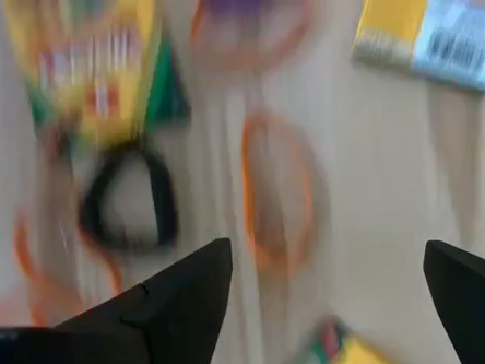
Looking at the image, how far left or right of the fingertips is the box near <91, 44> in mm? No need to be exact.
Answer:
Left by 112 millimetres.
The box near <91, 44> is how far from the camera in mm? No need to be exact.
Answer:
174 millimetres.
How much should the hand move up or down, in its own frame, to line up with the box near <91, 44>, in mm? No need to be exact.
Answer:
Up by 68 millimetres.
